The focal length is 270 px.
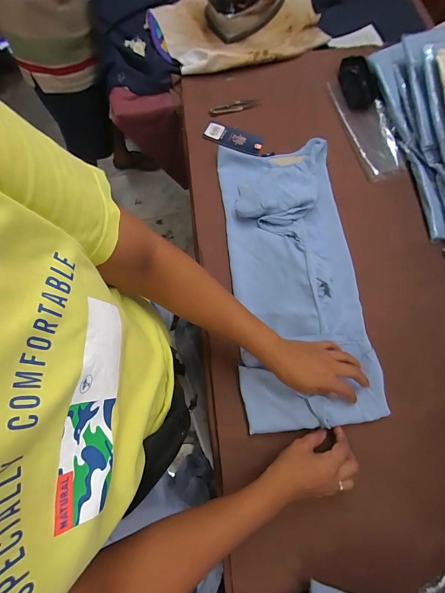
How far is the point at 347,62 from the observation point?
23.20 inches

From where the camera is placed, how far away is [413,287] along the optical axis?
48.7cm

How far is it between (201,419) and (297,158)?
593 mm

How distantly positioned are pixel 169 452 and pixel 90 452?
0.204 meters

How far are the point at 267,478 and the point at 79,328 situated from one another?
315mm

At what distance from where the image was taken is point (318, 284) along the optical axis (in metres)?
0.432

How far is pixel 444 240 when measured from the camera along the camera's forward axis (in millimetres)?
492

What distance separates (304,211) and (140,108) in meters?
0.460

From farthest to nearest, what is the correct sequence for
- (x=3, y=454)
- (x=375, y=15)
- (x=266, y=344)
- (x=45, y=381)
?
(x=375, y=15)
(x=266, y=344)
(x=45, y=381)
(x=3, y=454)

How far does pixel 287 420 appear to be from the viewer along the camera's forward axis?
1.303ft

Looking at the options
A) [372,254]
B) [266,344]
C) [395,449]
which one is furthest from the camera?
[372,254]

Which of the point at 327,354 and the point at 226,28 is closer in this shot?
the point at 327,354

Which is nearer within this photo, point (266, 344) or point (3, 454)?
point (3, 454)

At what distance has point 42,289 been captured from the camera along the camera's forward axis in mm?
161

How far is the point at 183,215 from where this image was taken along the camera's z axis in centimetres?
157.7

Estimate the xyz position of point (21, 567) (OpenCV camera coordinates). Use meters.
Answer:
(-0.113, 0.153, 0.151)

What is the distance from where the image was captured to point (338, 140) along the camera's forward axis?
54.7cm

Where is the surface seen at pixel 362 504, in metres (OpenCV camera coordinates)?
(0.205, 0.305, 0.391)

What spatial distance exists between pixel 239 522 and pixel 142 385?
206 millimetres

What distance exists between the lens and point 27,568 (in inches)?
6.01

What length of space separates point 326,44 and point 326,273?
0.653m

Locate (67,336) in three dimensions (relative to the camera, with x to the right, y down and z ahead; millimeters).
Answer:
(-101, 26, 173)

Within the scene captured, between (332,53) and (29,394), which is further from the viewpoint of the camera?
(332,53)
